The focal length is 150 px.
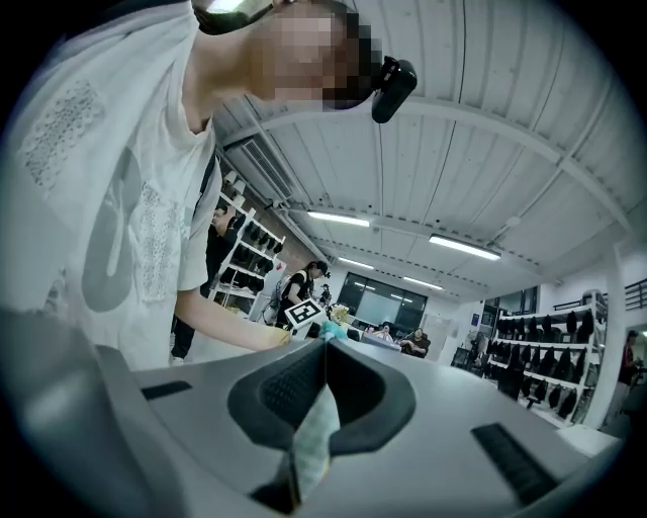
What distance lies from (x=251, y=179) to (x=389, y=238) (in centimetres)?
325.7

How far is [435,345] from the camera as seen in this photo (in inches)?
171.15

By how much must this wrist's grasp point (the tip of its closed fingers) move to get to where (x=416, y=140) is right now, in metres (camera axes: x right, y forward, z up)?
(0.957, 1.105, 1.363)

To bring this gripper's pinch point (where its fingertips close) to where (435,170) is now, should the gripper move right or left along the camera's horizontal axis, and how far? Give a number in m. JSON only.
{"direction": "right", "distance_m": 1.304}

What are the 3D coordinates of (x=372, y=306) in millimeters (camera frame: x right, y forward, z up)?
(1683, 5291, -1506)

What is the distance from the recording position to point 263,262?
3.025 metres

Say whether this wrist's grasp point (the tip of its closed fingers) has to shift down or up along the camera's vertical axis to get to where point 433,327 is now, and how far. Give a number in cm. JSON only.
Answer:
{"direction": "down", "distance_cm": 218.1}

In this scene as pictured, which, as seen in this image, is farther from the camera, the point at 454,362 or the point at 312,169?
the point at 454,362

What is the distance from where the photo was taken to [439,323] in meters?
4.532

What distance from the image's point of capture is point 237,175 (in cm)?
209.1

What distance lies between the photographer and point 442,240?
1.944 meters

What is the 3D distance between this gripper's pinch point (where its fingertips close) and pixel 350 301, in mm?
5722

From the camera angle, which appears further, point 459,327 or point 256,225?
point 459,327

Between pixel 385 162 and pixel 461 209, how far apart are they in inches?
50.87

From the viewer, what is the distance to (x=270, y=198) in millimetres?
3267

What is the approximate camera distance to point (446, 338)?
4269 millimetres

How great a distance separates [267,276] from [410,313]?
4.767m

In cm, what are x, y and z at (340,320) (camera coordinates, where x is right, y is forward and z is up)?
(12.7, 130.9, -49.6)

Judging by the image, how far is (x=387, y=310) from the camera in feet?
16.717

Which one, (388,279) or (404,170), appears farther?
(388,279)

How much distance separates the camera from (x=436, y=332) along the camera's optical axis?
14.687 ft

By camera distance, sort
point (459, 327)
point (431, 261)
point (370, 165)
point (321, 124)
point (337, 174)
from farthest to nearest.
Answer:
point (459, 327)
point (431, 261)
point (337, 174)
point (370, 165)
point (321, 124)

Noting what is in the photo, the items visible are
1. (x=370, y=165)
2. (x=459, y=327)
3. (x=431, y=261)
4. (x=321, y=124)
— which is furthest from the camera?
(x=459, y=327)

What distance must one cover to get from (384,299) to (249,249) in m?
4.601

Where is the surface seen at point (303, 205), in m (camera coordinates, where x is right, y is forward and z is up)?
(-0.516, 3.430, 1.367)

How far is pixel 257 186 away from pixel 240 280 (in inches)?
78.11

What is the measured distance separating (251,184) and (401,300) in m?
5.649
